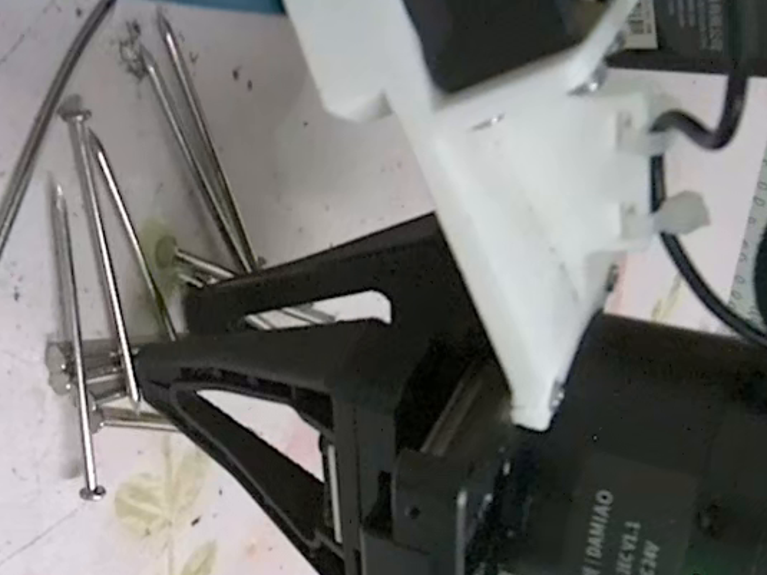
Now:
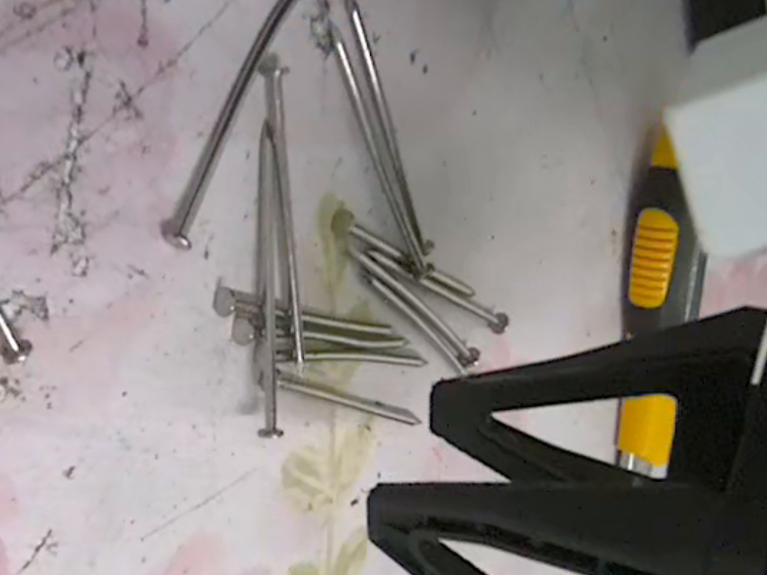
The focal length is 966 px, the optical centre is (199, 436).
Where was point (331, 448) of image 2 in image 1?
[167, 472]
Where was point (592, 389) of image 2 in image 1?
moved
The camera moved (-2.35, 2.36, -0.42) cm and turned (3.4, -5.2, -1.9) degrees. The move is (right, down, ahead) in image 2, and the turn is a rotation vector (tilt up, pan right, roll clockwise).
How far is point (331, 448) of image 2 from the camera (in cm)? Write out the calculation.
In image 1: (167, 472)
Lens distortion: small
Without the rotation = (167, 472) rotated by (-3.4, 5.2, 1.9) degrees = (253, 530)
Shift in y = 530 - 448 = 82 px
Pixels from centre = 530 - 436 = 94 px
Depth = (focal length * move down - pixels from centre * move ahead) / shift = (966 * 2.36 - 94 * (-0.42)) / 82 = (2279.76 - (-39.48)) / 82 = 2319.24 / 82 = 28.3 cm
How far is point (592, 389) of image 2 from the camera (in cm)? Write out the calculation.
In image 1: it moved, so can't triangulate
Depth by eye ≈ 23.4 cm
